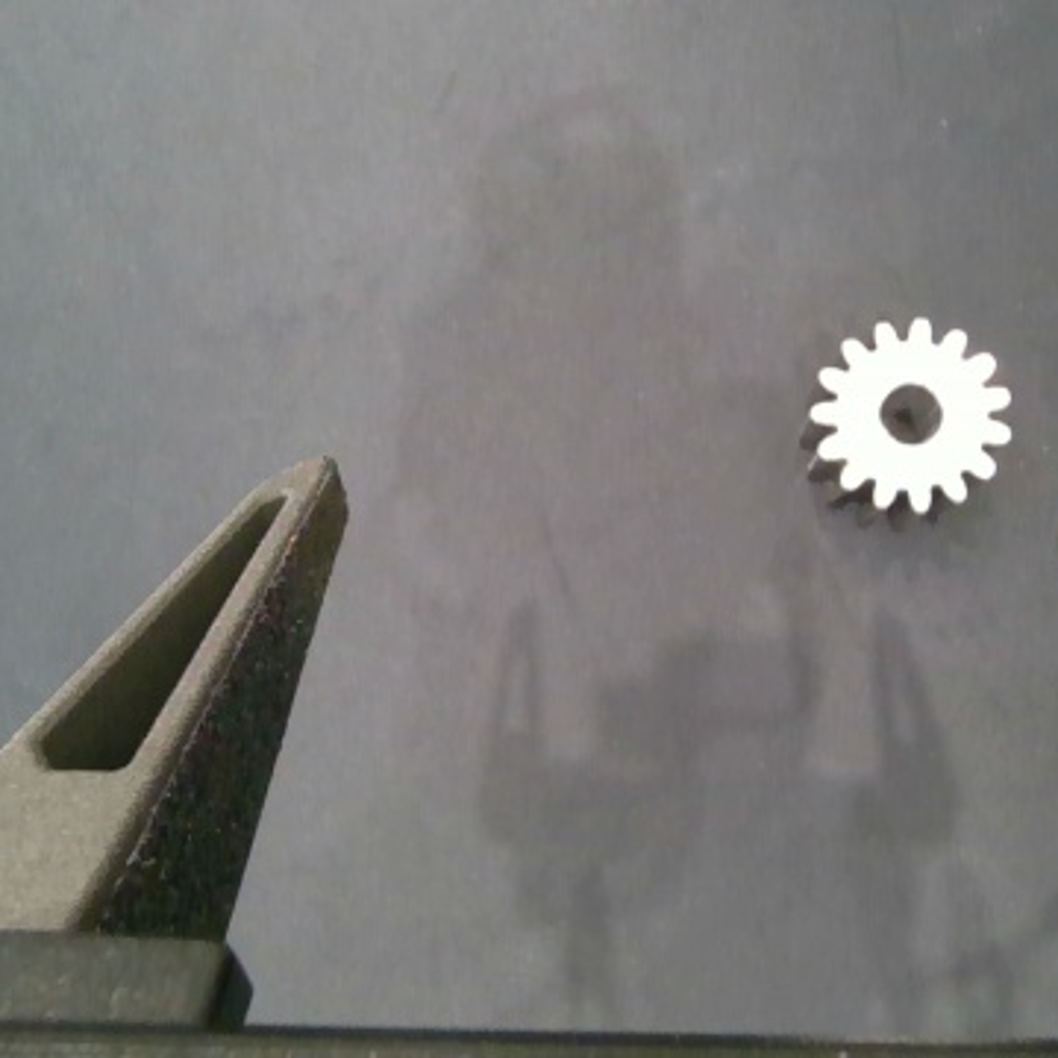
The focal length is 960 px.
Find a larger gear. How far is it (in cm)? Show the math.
Position in the image: (900, 451)
Opposite edges: (829, 429), (1007, 403)
Apparent size = √((1007 − 829)² + (429 − 403)²) = 180 px
Actual size ≈ 4.6 cm
Distance from the camera = focal length × actual size / apparent size = 960 × 4.6 / 180 = 24.5 cm
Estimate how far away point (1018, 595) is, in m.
0.268
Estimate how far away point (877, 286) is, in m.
0.280
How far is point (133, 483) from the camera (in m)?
0.290
